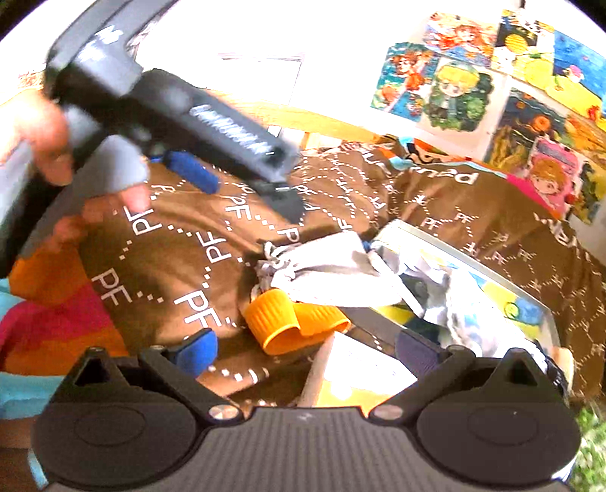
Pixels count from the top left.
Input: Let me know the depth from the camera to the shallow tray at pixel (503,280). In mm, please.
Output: 411 mm
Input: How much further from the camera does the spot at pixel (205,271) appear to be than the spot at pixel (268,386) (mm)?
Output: 46 mm
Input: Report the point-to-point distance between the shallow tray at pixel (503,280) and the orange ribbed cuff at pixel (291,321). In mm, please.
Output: 414 mm
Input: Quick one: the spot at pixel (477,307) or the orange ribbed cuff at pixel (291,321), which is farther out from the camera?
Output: the spot at pixel (477,307)
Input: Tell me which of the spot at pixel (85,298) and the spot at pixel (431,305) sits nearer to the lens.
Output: the spot at pixel (85,298)
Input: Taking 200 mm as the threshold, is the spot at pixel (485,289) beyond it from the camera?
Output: yes
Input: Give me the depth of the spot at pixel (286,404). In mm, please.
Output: 184 mm
